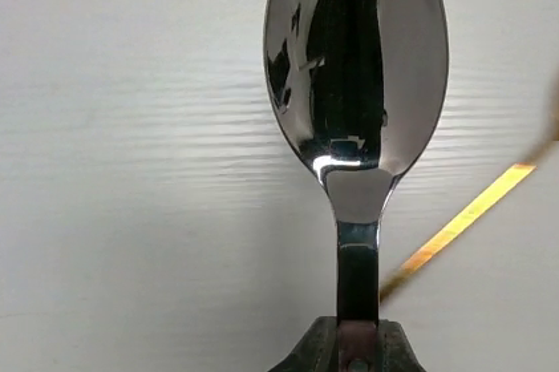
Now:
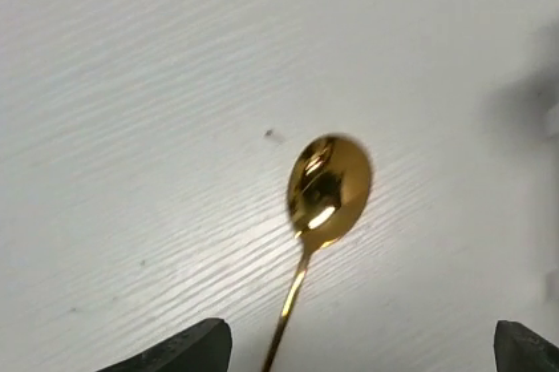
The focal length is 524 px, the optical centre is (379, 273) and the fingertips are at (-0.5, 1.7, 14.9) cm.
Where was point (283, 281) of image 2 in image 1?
[504, 153]
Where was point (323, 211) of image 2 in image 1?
out of view
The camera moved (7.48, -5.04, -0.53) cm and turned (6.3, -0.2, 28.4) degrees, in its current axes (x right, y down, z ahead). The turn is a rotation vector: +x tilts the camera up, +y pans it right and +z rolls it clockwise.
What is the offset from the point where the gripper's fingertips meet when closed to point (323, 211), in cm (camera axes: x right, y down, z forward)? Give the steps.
Same point in image 1: out of view, so can't triangulate
Depth by eye ≈ 24.8 cm
Right of the camera = (x - centre x) · depth / focal length = (323 - 379) · 24.8 / 524 = -2.7 cm
Down from the camera = (y - centre y) · depth / focal length = (211 - 273) · 24.8 / 524 = -2.9 cm
Offset = (right, down, depth) - fingertips = (-2.7, -2.9, 24.8) - (-0.5, 1.7, 14.9) = (-2.2, -4.6, 9.9) cm
Is that point where the fingertips would close? no
